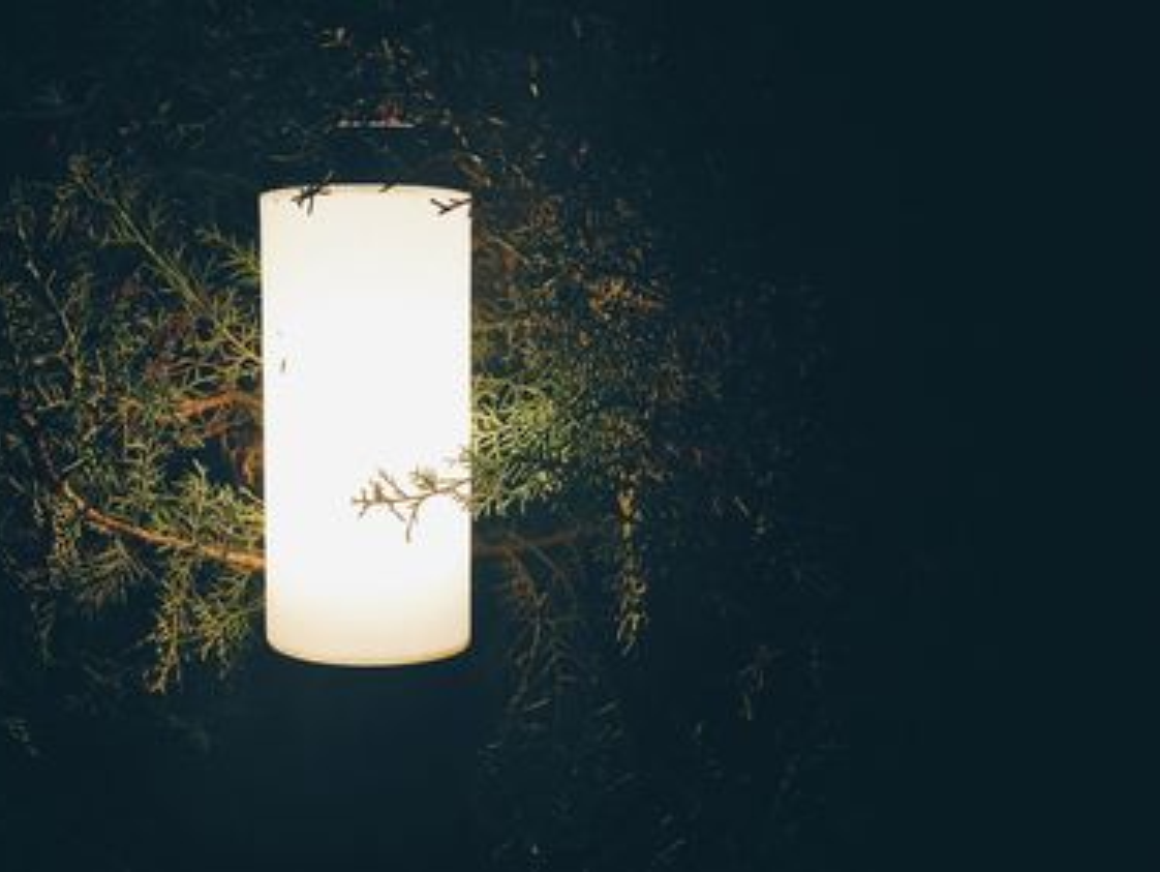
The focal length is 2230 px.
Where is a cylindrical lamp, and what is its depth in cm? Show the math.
Location: (367, 420)
Edge pixels: (361, 184), (367, 662)
Apparent size = √((367 − 361)² + (662 − 184)²) = 478 px
True size ≈ 26.4 cm
Distance = focal length × true size / apparent size = 2230 × 26.4 / 478 = 123.2 cm
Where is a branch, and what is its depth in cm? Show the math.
Location: (162, 538)
Edge pixels: (63, 494), (262, 569)
Apparent size = √((262 − 63)² + (569 − 494)²) = 213 px
True size ≈ 13.0 cm
Distance = focal length × true size / apparent size = 2230 × 13.0 / 213 = 136.1 cm
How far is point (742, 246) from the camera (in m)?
1.183
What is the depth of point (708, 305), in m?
1.195
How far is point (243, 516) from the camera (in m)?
1.378
